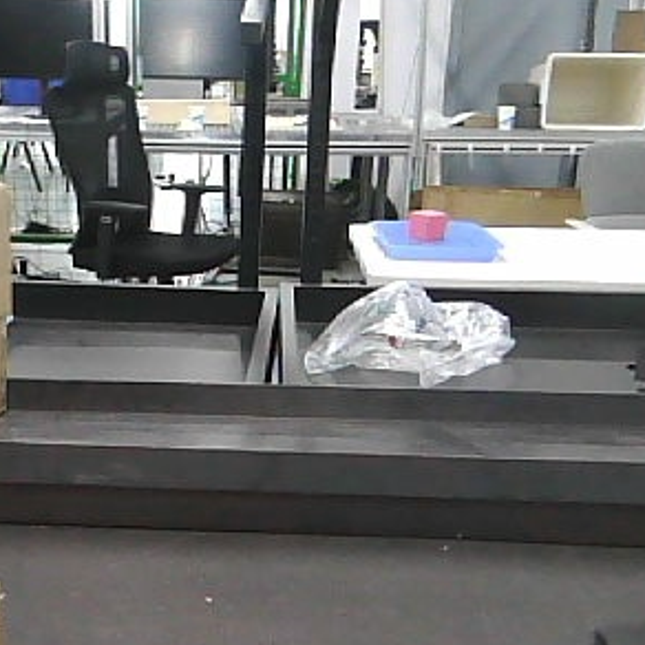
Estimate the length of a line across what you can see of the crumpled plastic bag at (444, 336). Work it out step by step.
Physical size ≈ 26.8 cm
Endpoints: (326, 327), (513, 342)
Apparent size = sqrt((513 - 326)^2 + (342 - 327)^2) = 188 px
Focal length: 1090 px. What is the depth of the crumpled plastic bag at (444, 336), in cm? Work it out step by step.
Distance = focal length * physical size / apparent size = 1090 * 26.8 / 188 = 155.4 cm
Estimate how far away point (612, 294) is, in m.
1.79
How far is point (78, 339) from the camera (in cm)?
166.7
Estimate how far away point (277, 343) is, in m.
1.59
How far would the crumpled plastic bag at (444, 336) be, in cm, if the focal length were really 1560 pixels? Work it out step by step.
Distance = focal length * physical size / apparent size = 1560 * 26.8 / 188 = 222.4 cm
